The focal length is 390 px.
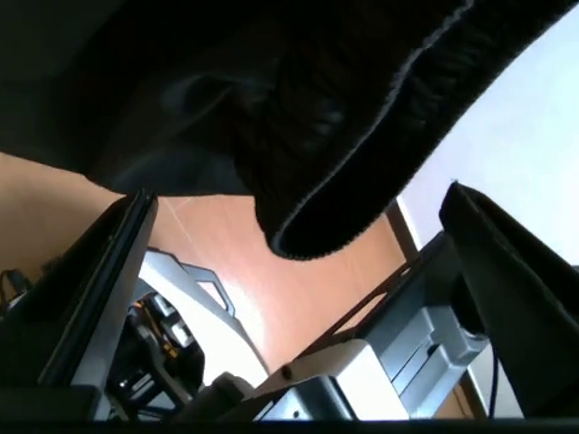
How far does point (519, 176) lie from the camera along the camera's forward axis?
1314 millimetres

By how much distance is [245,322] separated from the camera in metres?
1.371

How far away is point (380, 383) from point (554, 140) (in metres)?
1.119

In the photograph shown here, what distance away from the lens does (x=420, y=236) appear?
69.89 inches

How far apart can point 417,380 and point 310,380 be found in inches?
5.18

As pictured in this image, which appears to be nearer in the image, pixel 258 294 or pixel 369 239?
pixel 258 294

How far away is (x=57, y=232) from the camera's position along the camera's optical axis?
1.029 m

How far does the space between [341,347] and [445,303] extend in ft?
0.432

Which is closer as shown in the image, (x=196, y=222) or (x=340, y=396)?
(x=340, y=396)

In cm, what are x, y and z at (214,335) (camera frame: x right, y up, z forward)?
(-19.5, -30.6, 101.3)

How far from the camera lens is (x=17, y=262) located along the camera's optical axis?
0.976m

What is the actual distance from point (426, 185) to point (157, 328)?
112.8cm

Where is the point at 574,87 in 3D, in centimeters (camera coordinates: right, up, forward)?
(75.3, 34.4, 107.3)

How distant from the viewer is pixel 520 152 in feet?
4.147

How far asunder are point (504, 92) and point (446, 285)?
984mm

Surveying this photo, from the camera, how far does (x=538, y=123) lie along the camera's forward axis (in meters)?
1.180

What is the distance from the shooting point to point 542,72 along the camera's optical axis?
1.096 meters

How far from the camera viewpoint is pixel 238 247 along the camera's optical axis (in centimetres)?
136.0

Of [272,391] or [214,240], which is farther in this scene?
[214,240]

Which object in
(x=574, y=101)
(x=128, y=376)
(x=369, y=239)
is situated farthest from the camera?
(x=369, y=239)

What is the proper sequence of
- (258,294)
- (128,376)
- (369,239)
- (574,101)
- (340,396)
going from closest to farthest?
(340,396) → (128,376) → (574,101) → (258,294) → (369,239)

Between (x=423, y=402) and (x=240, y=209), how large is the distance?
1019mm

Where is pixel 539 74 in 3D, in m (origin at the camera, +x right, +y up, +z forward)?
(0.681, 0.391, 1.102)
